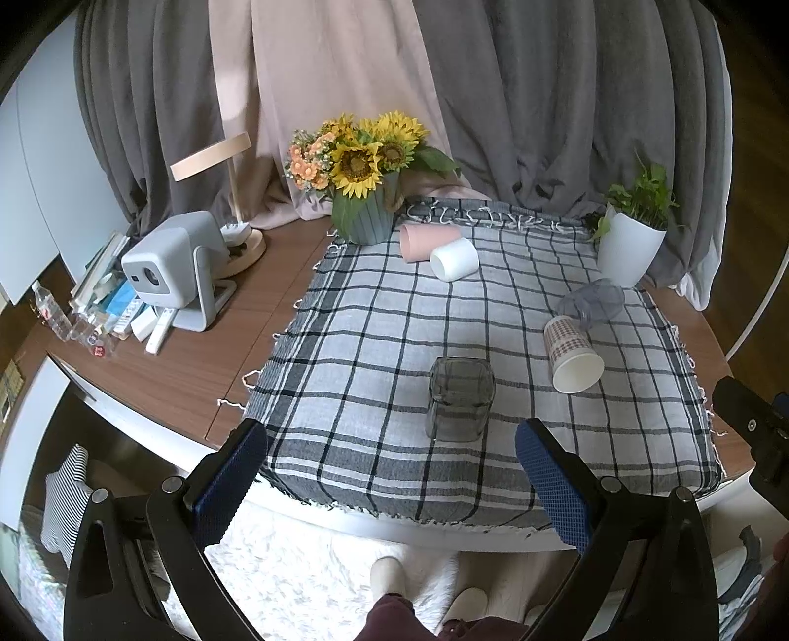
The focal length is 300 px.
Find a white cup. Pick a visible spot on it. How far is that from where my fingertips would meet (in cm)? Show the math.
Where the fingertips would meet: pixel (390, 413), depth ≈ 13.1 cm
White cup: pixel (454, 259), depth ≈ 48.2 cm
Forward = object depth - fingertip depth = 48.2 - 13.1 = 35.1 cm
Right of the fingertips ≈ 10.6 cm
Down from the fingertips ≈ -16.0 cm
Straight-line distance = √(forward² + right² + down²) = √(35.1² + 10.6² + (-16.0)²) = 40.0 cm
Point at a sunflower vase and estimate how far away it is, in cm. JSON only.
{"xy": [367, 216], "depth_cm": 56.1}
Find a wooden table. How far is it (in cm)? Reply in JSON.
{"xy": [173, 375], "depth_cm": 41.7}
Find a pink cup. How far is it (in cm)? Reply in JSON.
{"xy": [424, 239], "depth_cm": 51.7}
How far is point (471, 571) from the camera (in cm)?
75.3
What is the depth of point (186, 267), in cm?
40.0
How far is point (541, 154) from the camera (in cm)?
51.4
